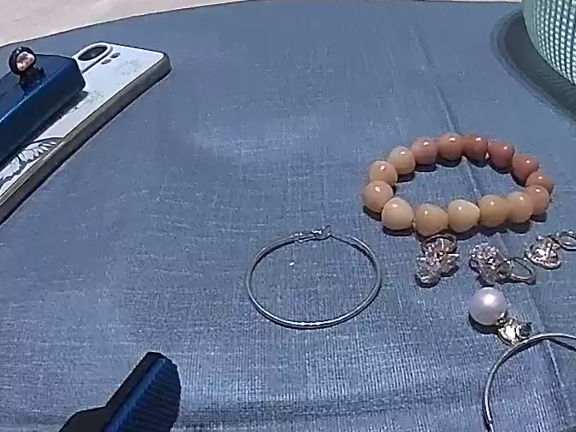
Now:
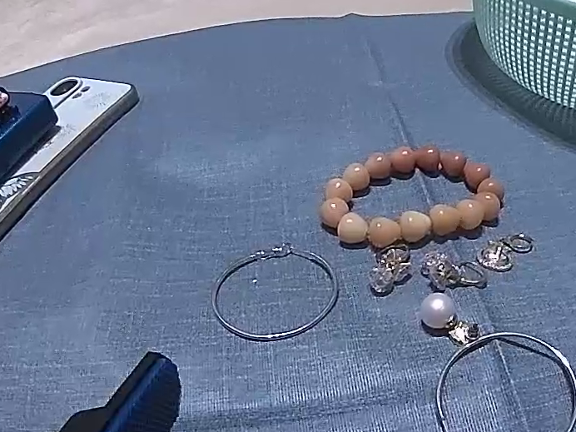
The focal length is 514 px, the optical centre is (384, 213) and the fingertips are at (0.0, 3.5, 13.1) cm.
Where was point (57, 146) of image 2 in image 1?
[82, 112]
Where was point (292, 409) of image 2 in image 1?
[329, 403]
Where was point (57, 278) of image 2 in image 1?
[78, 249]
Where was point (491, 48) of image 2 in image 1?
[538, 39]
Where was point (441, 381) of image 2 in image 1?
[489, 381]
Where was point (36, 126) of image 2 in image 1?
[61, 91]
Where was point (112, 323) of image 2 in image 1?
[136, 301]
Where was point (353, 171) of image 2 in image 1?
[398, 154]
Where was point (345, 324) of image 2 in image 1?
[389, 315]
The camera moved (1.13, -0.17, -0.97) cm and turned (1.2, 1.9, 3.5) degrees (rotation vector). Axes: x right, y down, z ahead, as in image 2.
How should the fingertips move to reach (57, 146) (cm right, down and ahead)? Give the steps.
In image 1: (82, 112)
Lens distortion: too large to triangulate
Estimated depth ~ 24.0 cm
Right of the camera ~ -18.0 cm
Down from the camera ~ -3.7 cm
Offset = (right, down, depth) - fingertips = (-18.0, -3.7, 24.0) - (0.0, 3.5, 13.1) = (-18.0, -7.2, 10.9) cm
Between the fingers? no
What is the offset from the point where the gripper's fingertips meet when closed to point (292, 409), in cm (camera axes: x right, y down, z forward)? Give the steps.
In image 1: (329, 403)
Lens distortion: too large to triangulate
Estimated depth ~ 14.6 cm
Right of the camera ~ -2.8 cm
Down from the camera ~ 5.9 cm
Offset = (right, down, depth) - fingertips = (-2.8, 5.9, 14.6) - (0.0, 3.5, 13.1) = (-2.8, 2.4, 1.5) cm
Between the fingers? no
